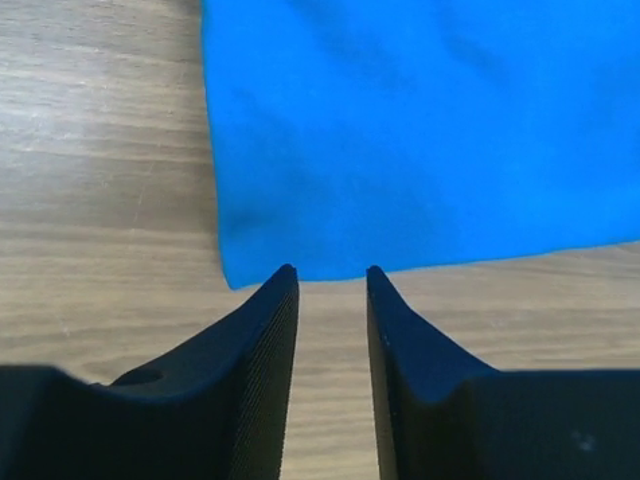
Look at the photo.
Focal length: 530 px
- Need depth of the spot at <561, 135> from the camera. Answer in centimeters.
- around 18 cm
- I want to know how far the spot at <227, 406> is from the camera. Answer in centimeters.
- around 7 cm
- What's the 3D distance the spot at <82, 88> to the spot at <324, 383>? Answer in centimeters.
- around 14 cm
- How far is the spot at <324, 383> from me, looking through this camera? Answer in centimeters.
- around 22 cm
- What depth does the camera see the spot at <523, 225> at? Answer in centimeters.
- around 20 cm
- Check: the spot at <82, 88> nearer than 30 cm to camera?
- yep
